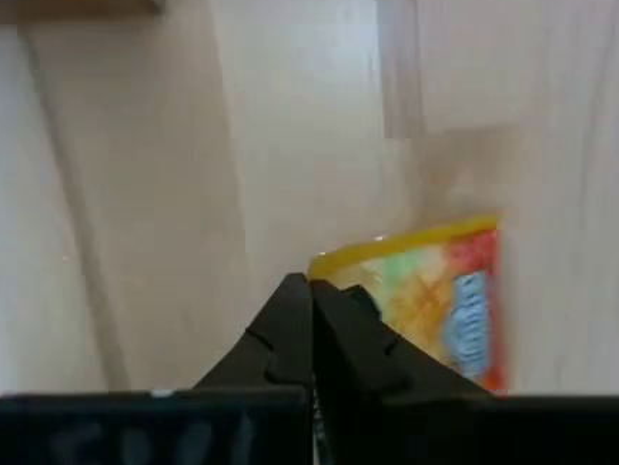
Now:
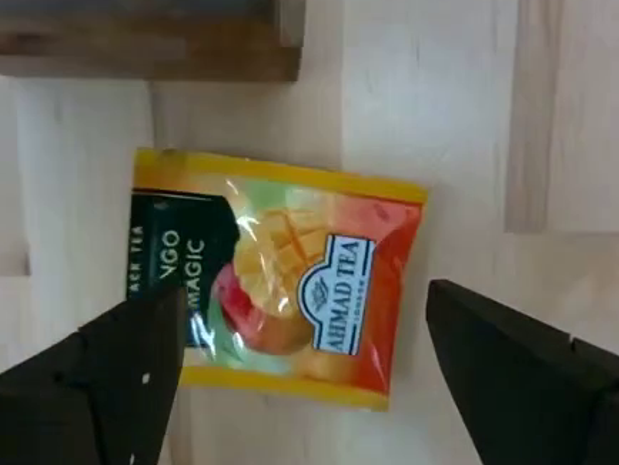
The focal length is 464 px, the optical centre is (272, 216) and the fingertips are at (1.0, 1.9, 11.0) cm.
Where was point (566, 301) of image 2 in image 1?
[451, 196]
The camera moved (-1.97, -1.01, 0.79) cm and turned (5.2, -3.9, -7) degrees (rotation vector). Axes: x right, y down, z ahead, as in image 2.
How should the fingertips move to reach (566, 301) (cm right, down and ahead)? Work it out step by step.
In image 1: (451, 196)
Lens distortion: small
With the camera's turn undone = (451, 196) rotated by (-5.2, 3.9, 7) degrees = (487, 263)
Parallax in x = 487 - 566 = -79 px
Pixels from centre = 487 - 272 = 215 px
Depth = (focal length * move right - pixels from centre * move ahead) / parallax = (464 * (-1.97) - 215 * 0.79) / (-79) = (-914.08 - 169.85) / (-79) = -1083.93 / (-79) = 13.7 cm
Right of the camera = (x - centre x) * depth / focal length = (566 - 272) * 13.7 / 464 = 8.7 cm
Down from the camera = (y - centre y) * depth / focal length = (301 - 216) * 13.7 / 464 = 2.5 cm
Offset = (right, down, depth) - fingertips = (8.7, 2.5, 13.7) - (1.0, 1.9, 11.0) = (7.7, 0.6, 2.7) cm
Would the fingertips close on that exact spot? no
